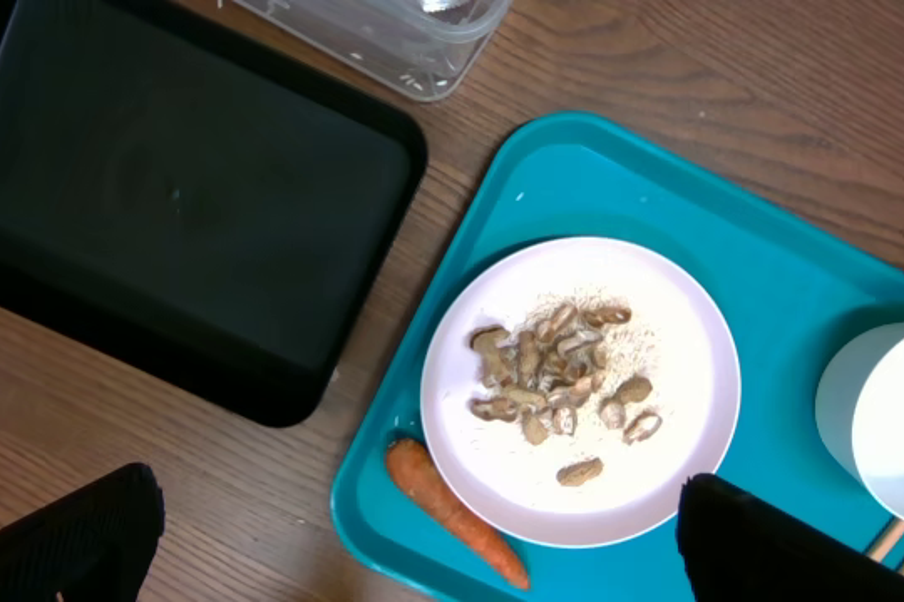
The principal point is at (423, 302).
From the spot where the gripper fingertips meet, where is the carrot? I want three numbers in millimeters, along the camera axes x right, y down, z forward. (-5, 61, 218)
